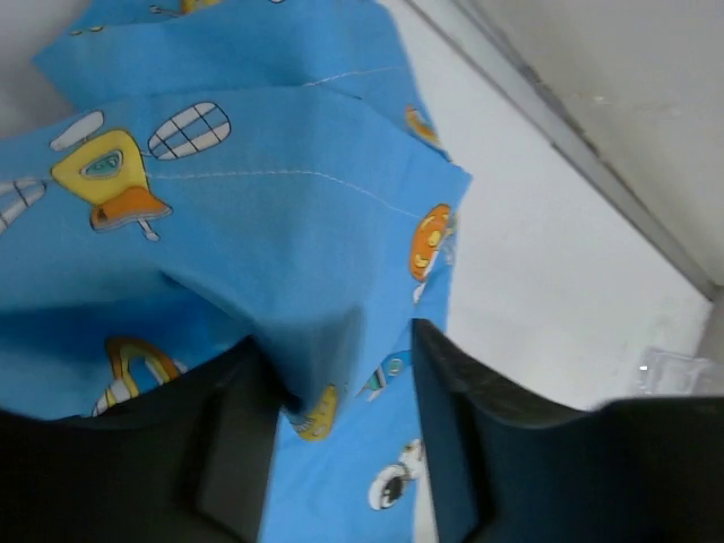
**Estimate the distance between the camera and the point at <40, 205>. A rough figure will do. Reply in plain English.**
It's 125 millimetres away.

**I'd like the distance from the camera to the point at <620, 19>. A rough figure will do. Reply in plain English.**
Somewhere near 247 millimetres.

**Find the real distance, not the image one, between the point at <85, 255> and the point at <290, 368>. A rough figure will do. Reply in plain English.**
The distance is about 66 millimetres.

